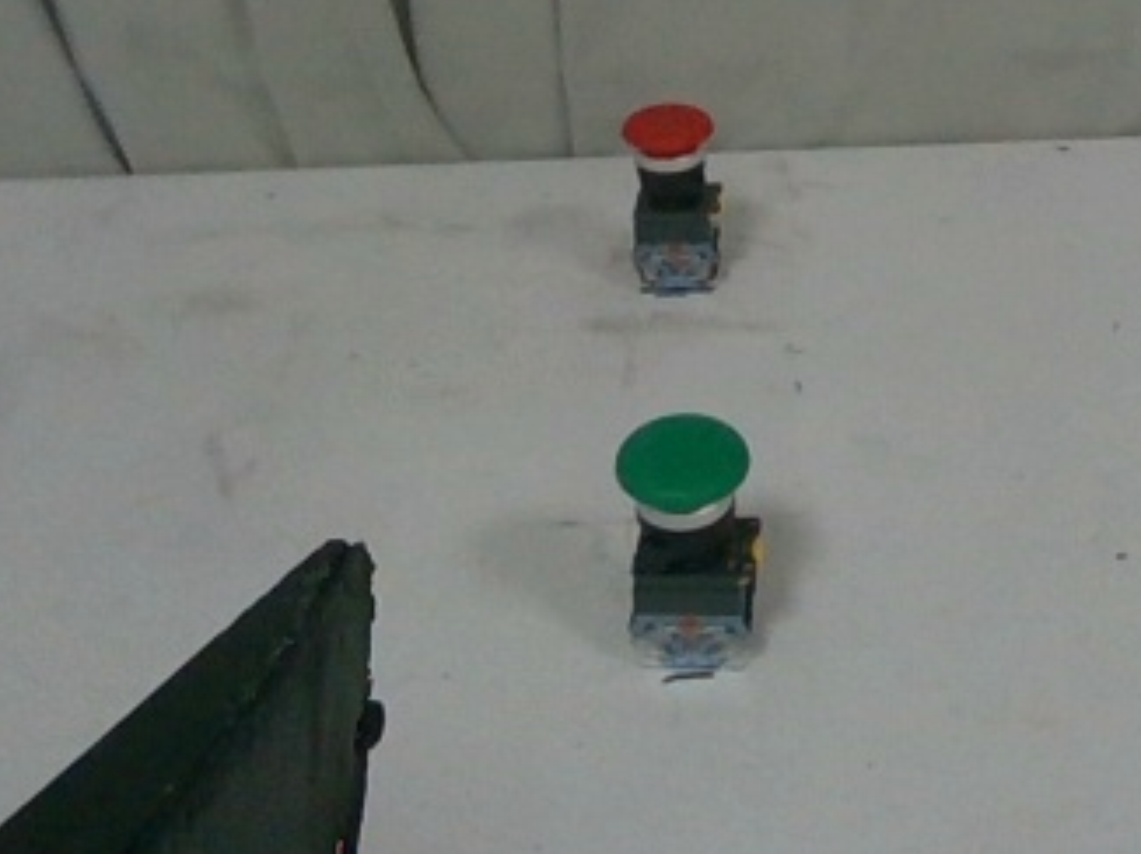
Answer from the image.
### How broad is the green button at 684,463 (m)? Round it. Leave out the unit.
0.04

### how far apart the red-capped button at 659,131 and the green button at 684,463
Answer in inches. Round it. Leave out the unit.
8

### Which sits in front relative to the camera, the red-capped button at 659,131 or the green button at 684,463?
green button

